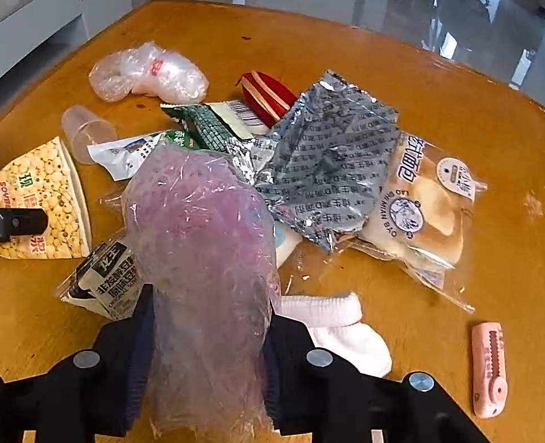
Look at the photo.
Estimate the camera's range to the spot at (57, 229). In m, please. Approx. 0.202m
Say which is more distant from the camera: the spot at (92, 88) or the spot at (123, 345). The spot at (92, 88)
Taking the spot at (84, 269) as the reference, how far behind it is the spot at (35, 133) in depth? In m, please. Approx. 0.096m
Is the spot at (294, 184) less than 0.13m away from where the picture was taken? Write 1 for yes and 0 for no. 0
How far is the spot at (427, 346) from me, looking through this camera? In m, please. Approx. 0.206m
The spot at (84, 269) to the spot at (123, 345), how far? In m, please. Approx. 0.128m
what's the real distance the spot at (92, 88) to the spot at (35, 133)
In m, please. Approx. 0.086m
